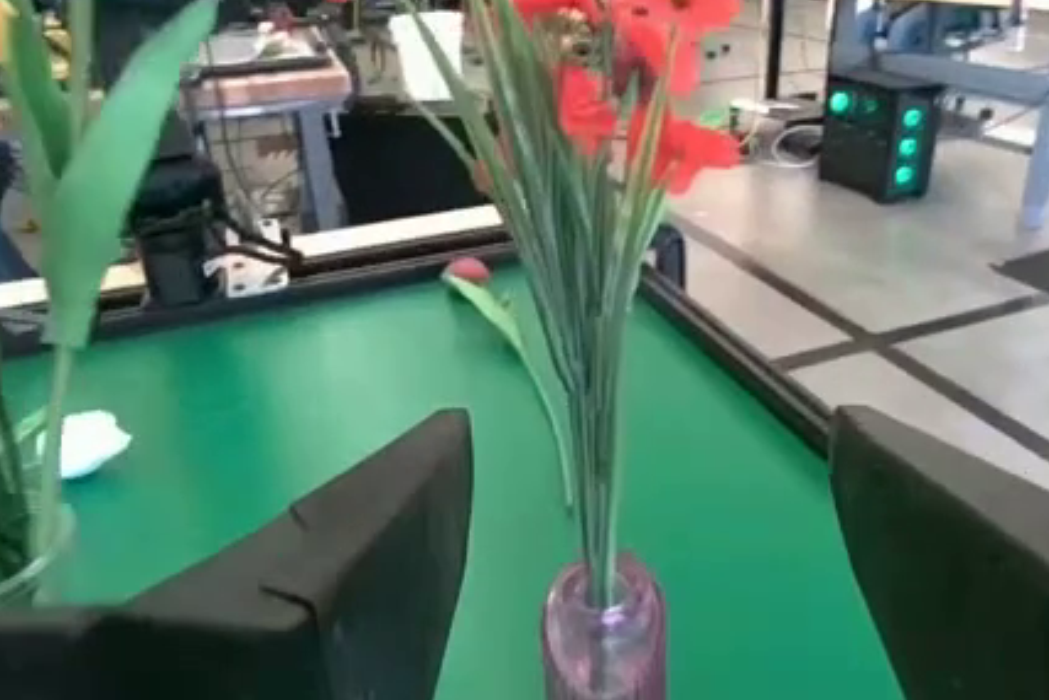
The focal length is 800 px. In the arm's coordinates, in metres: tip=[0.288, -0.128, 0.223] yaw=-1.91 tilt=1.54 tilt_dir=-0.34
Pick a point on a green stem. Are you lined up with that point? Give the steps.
Green stem: pixel (77, 77)
Where the gripper would land if lowered straight down: below the picture
Error right in the picture ≈ -0.134 m
Error up in the picture ≈ 0.112 m
Picture right, in the arm's axes = (cos(yaw), sin(yaw)) = (cos(-1.91), sin(-1.91)) = (-0.333, -0.943)
Picture up, in the arm's axes = (-sin(yaw), cos(yaw)) = (0.943, -0.333)
Move = error right × picture right + error up × picture up = -0.134 × (-0.333, -0.943) + 0.112 × (0.943, -0.333) = (0.150, 0.089) m
Target = tip + move = (0.288, -0.128) + (0.150, 0.089) = (0.438, -0.039) m
Distance to move = √(0.150² + 0.089²) = 0.174 m
Lined up (within 0.02 m)? 0.174 ≥ 0.02, so no
